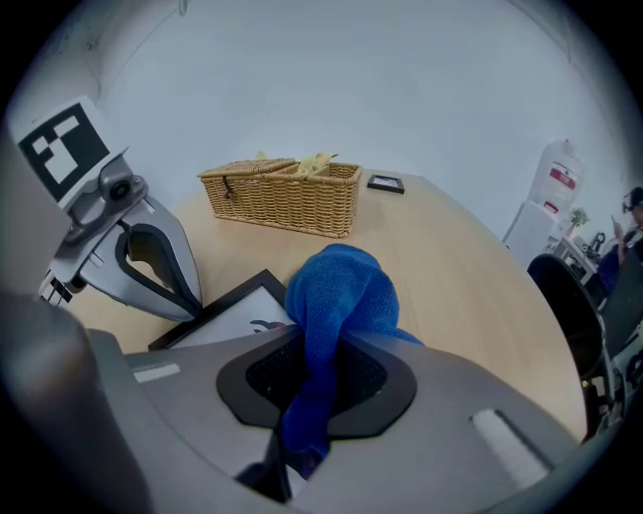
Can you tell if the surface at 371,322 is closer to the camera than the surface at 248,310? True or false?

True.

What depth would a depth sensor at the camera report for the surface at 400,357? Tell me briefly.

5.6 cm from the camera.

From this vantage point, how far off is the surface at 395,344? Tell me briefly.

It's 6.9 cm away.

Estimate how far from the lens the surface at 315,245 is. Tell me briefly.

Approximately 21.8 cm.

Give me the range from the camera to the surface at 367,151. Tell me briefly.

It's about 64.3 cm away.

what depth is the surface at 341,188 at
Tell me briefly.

18.4 cm or so.

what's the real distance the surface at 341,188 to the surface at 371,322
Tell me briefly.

They're about 15.8 cm apart.

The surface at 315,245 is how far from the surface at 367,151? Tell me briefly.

Estimated: 68.9 cm.

